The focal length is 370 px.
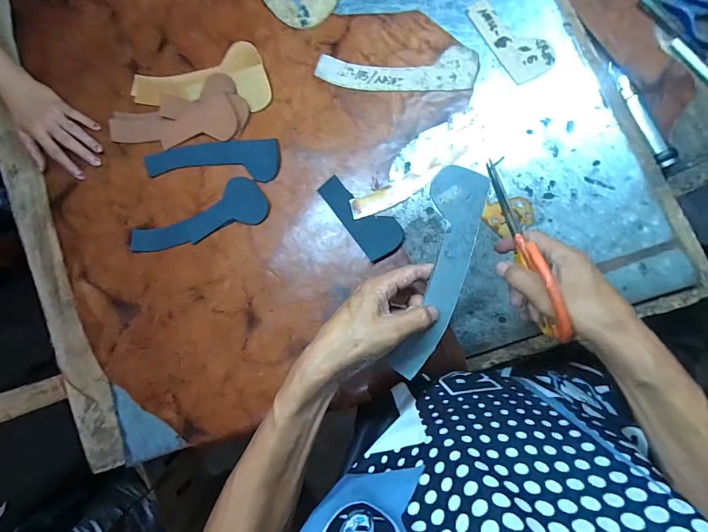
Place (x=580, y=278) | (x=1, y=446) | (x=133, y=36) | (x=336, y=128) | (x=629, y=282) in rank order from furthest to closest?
(x=1, y=446)
(x=133, y=36)
(x=336, y=128)
(x=629, y=282)
(x=580, y=278)

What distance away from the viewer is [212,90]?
1.710 feet

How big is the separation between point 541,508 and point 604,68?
0.479 metres

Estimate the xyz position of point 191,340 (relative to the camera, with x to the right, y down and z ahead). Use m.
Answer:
(-0.234, 0.107, 0.521)

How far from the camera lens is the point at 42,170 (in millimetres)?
570

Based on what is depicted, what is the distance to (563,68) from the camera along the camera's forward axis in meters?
0.449

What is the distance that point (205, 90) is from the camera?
1.715 ft

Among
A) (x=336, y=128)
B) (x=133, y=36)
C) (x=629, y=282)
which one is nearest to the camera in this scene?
(x=629, y=282)

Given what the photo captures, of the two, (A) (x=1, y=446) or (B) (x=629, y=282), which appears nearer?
(B) (x=629, y=282)

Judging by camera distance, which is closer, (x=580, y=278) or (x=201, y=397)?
(x=580, y=278)

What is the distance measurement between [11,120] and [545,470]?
0.821m

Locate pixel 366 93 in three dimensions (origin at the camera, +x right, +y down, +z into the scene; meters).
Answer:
(0.016, -0.231, 0.491)

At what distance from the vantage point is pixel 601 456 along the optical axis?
271 millimetres

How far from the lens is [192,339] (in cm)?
52.1

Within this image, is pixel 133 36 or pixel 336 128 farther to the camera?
pixel 133 36

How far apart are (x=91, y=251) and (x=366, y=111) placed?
462 millimetres

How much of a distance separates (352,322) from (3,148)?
68.6 cm

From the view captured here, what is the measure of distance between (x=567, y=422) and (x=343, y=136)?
1.326 feet

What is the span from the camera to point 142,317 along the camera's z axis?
0.537m

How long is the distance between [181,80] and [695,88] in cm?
66.9

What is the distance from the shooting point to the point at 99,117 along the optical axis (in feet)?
1.811

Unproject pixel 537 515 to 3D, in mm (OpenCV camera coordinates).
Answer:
(111, 152, 228)

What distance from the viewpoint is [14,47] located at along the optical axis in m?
0.596
